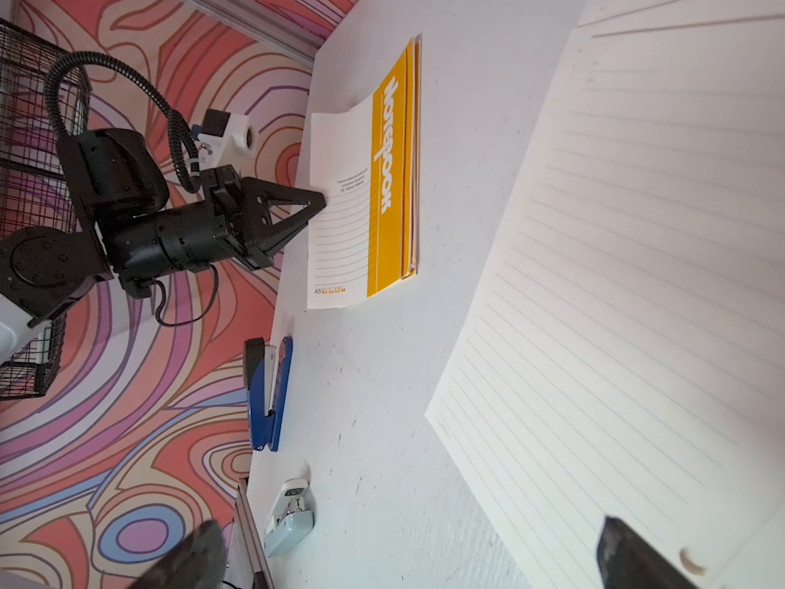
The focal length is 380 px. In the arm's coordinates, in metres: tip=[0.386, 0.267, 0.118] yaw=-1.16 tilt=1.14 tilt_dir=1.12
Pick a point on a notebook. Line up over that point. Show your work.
Notebook: at (712, 373)
Where the gripper would land: (626, 510)
Offset right in the picture ≈ 0.038 m
Offset up in the picture ≈ 0.045 m
Picture right, in the arm's axes = (cos(yaw), sin(yaw)) = (cos(-1.16), sin(-1.16)) = (0.399, -0.917)
Picture up, in the arm's axes = (-sin(yaw), cos(yaw)) = (0.917, 0.399)
Move = offset right * picture right + offset up * picture up = 0.038 * (0.399, -0.917) + 0.045 * (0.917, 0.399) = (0.056, -0.017) m
Target = tip + move = (0.386, 0.267) + (0.056, -0.017) = (0.442, 0.250) m
Length of the move = sqrt(0.056^2 + (-0.017)^2) = 0.059 m
Already lined up (within 0.02 m)? 0.059 >= 0.02, so no
